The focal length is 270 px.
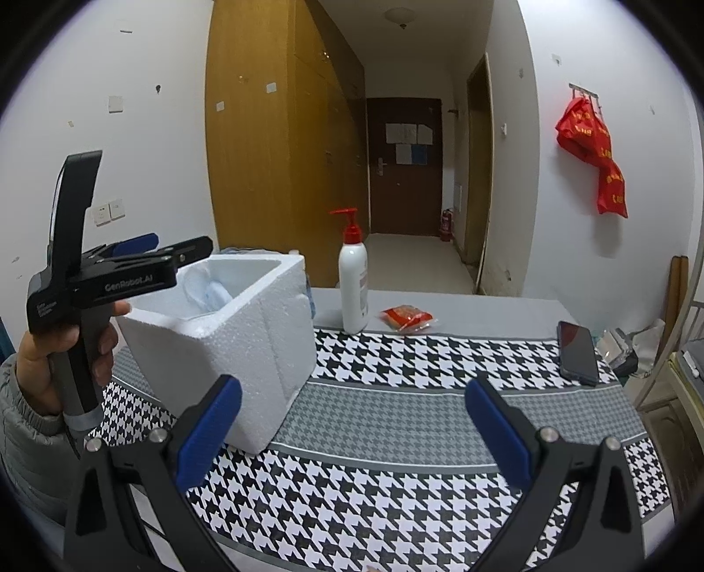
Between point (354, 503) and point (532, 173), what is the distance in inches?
58.35

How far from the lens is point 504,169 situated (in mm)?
1419

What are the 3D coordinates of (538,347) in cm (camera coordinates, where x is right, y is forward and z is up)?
(31.7, 37.6, -8.2)

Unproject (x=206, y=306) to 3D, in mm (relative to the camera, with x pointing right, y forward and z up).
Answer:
(-211, 350, -9)

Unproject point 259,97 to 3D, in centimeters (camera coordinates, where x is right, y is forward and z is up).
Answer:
(-52.4, 113.7, 113.4)

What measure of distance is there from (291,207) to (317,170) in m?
0.498

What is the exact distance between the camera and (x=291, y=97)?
1164mm

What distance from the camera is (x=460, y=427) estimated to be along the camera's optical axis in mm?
270

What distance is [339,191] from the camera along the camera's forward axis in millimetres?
2307

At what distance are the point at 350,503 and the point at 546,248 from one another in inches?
55.66

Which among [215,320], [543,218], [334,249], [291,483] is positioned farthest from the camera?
[334,249]

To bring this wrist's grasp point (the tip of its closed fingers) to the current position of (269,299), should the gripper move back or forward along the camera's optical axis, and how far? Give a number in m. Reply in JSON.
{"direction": "forward", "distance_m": 0.119}

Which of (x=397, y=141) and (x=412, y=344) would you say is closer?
(x=412, y=344)

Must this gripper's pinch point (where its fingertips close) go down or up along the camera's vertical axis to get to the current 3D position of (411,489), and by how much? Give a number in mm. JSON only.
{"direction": "down", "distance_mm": 147}

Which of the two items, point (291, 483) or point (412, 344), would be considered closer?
point (291, 483)

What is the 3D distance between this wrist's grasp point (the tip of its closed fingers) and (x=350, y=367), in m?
0.256

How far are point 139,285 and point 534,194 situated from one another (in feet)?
4.829

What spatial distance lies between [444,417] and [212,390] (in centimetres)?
27.4

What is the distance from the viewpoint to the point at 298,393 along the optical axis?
333mm

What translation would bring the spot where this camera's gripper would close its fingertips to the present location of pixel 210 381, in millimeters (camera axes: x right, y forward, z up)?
(-117, 61, -30)

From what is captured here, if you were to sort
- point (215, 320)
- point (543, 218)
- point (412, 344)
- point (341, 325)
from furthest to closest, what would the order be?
point (543, 218) → point (341, 325) → point (412, 344) → point (215, 320)

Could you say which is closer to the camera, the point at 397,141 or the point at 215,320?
the point at 215,320

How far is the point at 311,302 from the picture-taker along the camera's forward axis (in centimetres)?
50.8

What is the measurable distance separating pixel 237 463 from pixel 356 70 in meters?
3.675

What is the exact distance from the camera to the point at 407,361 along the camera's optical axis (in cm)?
38.3

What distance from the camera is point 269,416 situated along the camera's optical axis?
0.255 metres

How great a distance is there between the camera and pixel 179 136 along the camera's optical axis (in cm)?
108.1
